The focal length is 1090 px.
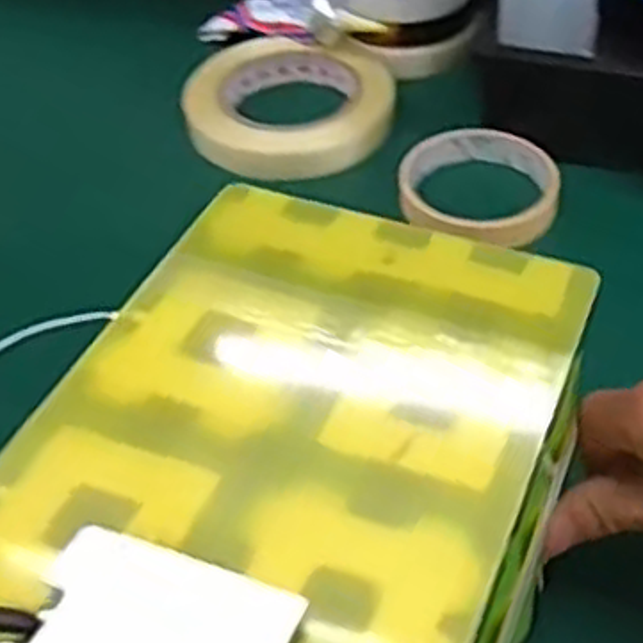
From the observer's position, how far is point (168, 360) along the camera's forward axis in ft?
1.117

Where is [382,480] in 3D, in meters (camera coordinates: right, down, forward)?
(0.017, 0.043, 0.305)

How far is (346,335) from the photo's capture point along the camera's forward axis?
343 mm

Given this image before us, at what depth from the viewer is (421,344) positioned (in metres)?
0.339

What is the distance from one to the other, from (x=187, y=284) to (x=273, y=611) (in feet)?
0.414

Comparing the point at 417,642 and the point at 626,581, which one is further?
the point at 626,581

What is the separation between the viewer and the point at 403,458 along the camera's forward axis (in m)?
0.308

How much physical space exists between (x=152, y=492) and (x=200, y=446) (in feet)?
0.063

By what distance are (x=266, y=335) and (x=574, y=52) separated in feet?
1.076

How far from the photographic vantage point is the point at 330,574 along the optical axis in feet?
0.937

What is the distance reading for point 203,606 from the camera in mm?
273

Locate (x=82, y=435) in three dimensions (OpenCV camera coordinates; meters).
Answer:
(-0.065, 0.031, 0.322)

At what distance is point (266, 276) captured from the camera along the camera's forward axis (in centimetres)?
36.4

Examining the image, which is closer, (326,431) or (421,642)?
(421,642)

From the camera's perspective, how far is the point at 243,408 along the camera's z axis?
0.326m

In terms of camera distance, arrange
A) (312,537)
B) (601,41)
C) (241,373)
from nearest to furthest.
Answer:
(312,537) < (241,373) < (601,41)

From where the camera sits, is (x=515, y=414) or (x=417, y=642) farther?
(x=515, y=414)

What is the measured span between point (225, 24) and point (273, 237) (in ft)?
1.268

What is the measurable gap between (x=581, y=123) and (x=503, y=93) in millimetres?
48

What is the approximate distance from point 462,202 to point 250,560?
0.377 meters

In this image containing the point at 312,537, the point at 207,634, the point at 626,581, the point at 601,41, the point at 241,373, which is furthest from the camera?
the point at 601,41

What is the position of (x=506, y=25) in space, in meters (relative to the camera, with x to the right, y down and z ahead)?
(0.102, -0.164, 0.585)

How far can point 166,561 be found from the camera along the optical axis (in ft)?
0.931
